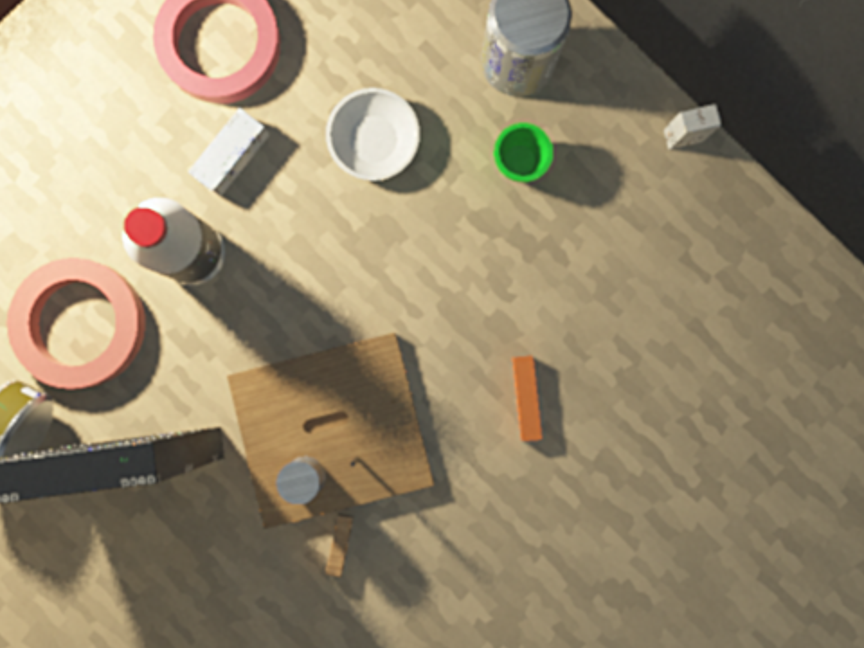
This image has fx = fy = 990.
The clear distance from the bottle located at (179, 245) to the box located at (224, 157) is 2.6cm.
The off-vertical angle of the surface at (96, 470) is 90 deg.
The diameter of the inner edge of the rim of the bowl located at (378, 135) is 7.6cm.
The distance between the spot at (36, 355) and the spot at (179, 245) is 19.4cm.
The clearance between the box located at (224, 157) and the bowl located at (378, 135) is 5.4cm.
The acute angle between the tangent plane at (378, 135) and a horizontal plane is 0 deg.
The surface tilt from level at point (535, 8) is 0 deg.
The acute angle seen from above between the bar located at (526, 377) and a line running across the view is 84 deg.
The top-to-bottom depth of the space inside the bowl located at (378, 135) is 1.9cm.
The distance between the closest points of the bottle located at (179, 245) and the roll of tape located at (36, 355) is 3.1cm.
